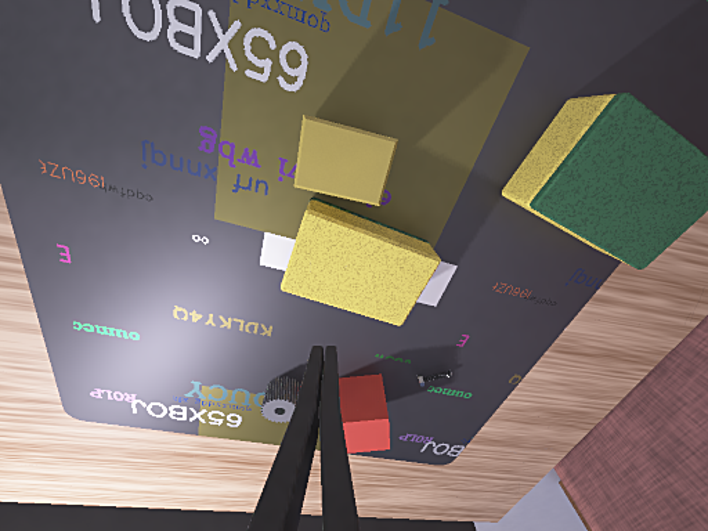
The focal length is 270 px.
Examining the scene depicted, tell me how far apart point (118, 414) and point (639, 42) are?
0.49m

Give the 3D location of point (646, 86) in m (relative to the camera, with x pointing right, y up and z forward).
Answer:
(0.171, 0.105, 0.158)

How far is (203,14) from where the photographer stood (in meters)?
0.14

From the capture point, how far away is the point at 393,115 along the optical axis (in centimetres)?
15.9

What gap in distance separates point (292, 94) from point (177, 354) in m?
0.23

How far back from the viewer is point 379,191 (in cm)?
13.2

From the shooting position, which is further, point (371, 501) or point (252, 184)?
point (371, 501)

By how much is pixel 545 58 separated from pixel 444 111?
5.9cm

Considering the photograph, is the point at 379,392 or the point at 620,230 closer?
the point at 620,230

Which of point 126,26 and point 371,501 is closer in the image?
point 126,26

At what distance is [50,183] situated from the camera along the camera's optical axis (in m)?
0.17

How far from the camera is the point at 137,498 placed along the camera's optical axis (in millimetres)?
351

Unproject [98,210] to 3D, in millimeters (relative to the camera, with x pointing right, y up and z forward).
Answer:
(-168, 36, 178)

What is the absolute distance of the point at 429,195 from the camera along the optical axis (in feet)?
0.60

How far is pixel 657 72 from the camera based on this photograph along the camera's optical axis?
15.5 centimetres

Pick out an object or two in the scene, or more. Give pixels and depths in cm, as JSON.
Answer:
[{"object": "gear", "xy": [280, 397], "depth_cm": 23.8}, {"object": "sponge", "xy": [358, 263], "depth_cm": 16.8}, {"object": "bolt", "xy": [433, 376], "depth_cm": 25.8}, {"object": "block", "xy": [343, 161], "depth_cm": 12.5}]

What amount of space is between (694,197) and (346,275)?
20.2cm

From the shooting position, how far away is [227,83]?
149 millimetres
